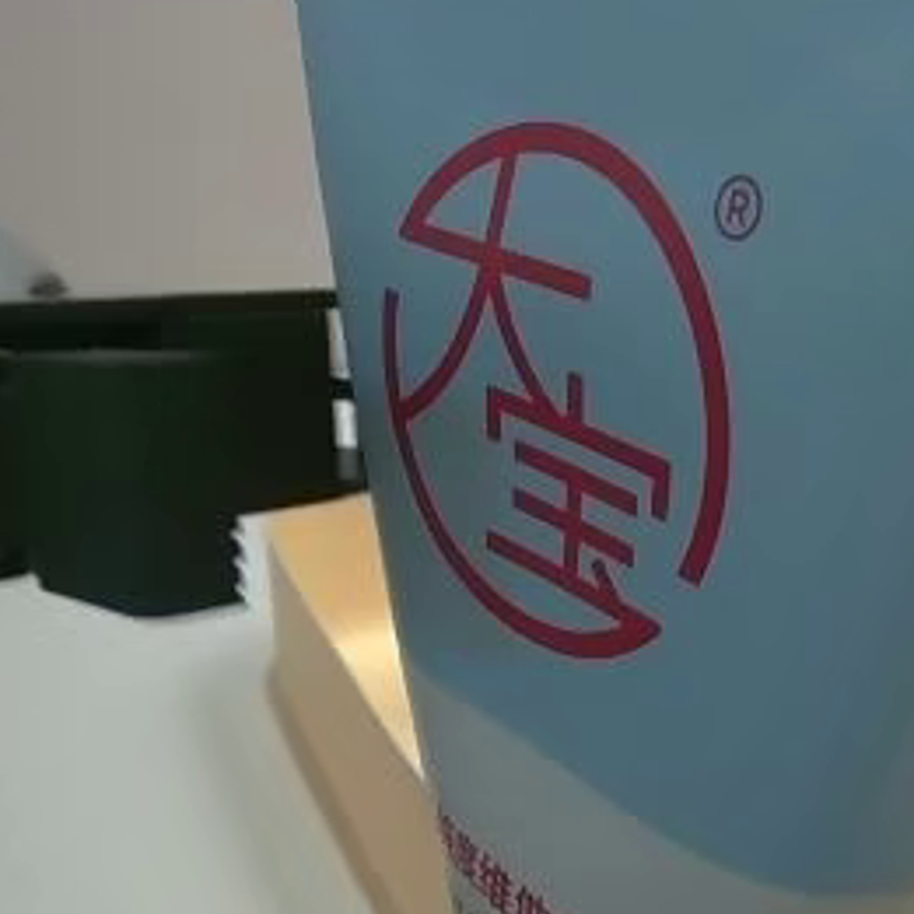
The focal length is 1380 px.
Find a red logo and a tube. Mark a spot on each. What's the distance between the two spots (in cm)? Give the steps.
Red logo: at (548, 569), depth ≈ 9.6 cm
Tube: at (733, 120), depth ≈ 7.3 cm
Gap in the image plane ≈ 2.5 cm
Depth gap = 9.6 - 7.3 = 2.3 cm
Straight-line distance = sqrt(gap in the image plane^2 + depth gap^2) = sqrt(2.5^2 + 2.3^2) = 3.4 cm
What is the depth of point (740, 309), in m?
0.078
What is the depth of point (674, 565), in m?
0.088
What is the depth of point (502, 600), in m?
0.100
